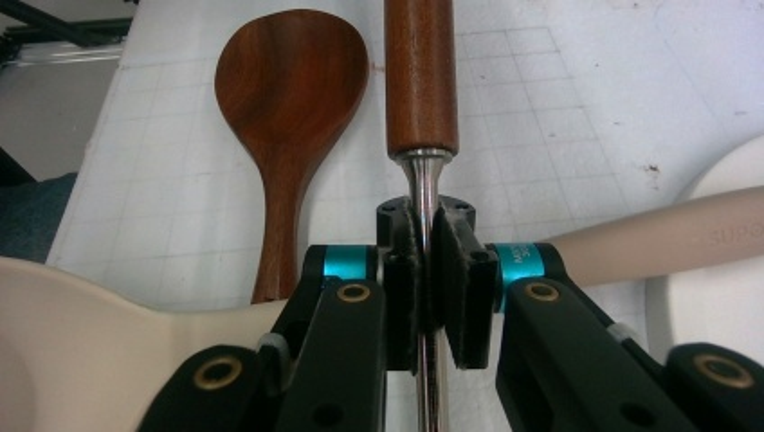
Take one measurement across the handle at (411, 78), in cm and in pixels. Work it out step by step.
True size: about 1.6 cm
Edge pixels: (387, 79), (455, 77)
Size in the image = sqrt((455 - 387)^2 + (79 - 77)^2) = 68 px
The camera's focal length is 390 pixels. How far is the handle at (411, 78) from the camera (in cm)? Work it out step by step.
Depth = focal length * true size / size in the image = 390 * 1.6 / 68 = 9.2 cm
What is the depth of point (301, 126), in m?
0.173
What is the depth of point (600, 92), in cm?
19.0
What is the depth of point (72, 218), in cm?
17.1
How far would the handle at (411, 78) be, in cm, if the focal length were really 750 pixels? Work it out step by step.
Depth = focal length * true size / size in the image = 750 * 1.6 / 68 = 17.6 cm
